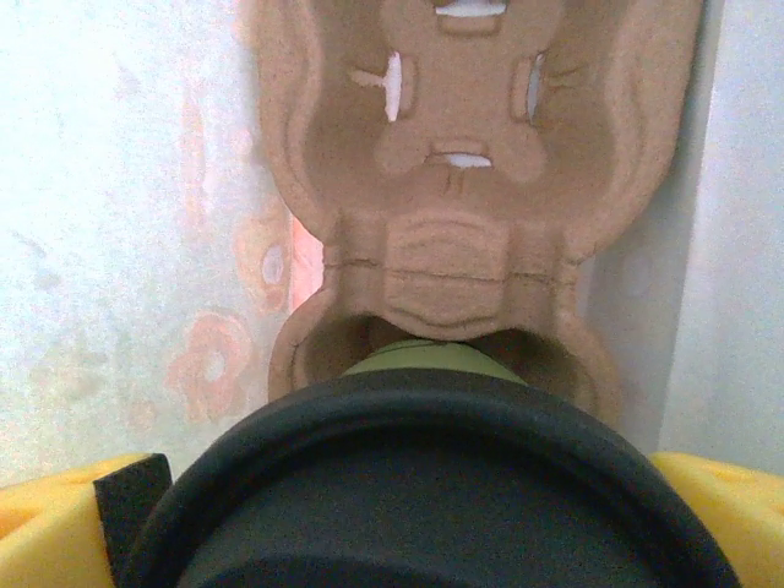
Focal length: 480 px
Operator: How far does the camera sit from the takeout coffee near (429, 491)? [inches] A rough figure will do. Digits only.
Robot: 2
